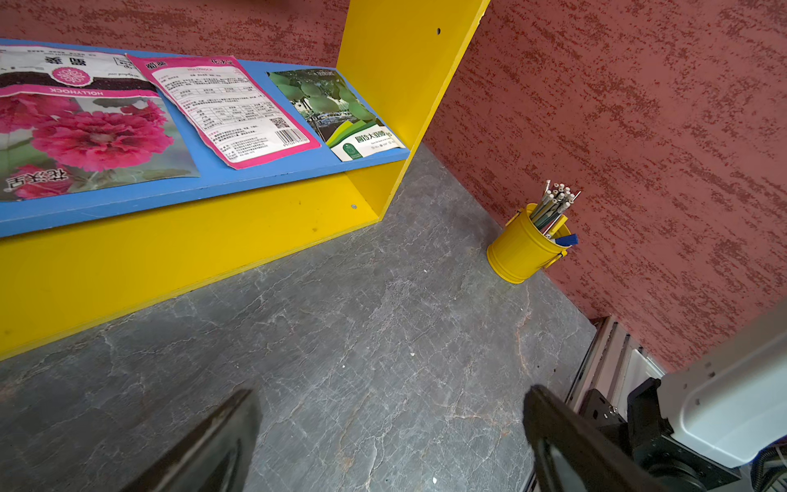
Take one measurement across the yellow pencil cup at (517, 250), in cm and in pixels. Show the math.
True size: about 11.0 cm
Edge pixels: (492, 268), (541, 233)
Apparent size = sqrt((541 - 492)^2 + (268 - 233)^2) = 60 px
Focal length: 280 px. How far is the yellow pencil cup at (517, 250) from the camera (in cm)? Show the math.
Depth = focal length * true size / apparent size = 280 * 11.0 / 60 = 51.3 cm
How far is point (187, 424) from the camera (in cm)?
24.9
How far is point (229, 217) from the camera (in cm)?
37.6
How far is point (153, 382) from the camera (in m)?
0.256
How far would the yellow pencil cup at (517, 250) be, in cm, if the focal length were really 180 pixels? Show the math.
Depth = focal length * true size / apparent size = 180 * 11.0 / 60 = 33.0 cm
